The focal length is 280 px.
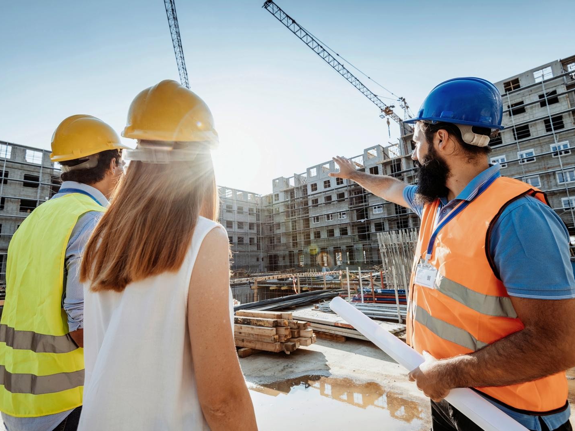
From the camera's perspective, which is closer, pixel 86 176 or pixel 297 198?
pixel 86 176

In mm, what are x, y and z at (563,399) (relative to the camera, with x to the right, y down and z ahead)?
(1141, 761, 1174)

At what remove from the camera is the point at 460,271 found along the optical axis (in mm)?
1241

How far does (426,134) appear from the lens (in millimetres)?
1642

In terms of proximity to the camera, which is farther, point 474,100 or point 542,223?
point 474,100

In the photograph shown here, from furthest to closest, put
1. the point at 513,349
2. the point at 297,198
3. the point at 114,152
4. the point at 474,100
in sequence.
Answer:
1. the point at 297,198
2. the point at 114,152
3. the point at 474,100
4. the point at 513,349

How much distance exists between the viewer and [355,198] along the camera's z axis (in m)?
35.6

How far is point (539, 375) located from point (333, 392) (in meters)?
3.69

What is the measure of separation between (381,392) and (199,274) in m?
4.34

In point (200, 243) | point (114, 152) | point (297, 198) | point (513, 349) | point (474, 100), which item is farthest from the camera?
point (297, 198)

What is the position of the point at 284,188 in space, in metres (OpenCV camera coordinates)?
(-0.58, -4.23, 44.50)

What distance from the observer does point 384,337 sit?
1.36 meters

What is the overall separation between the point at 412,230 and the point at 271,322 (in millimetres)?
5004

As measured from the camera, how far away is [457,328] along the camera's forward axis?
1.25 metres

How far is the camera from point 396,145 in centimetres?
3615

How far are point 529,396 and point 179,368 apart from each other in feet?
4.41

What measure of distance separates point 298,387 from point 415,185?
3705 millimetres

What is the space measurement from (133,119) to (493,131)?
1769 mm

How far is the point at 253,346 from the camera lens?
575 centimetres

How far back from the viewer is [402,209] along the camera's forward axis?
30.3 meters

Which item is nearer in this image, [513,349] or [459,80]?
[513,349]

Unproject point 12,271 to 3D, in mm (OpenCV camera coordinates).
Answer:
(-1394, 285, 1390)

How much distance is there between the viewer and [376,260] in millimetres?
32453
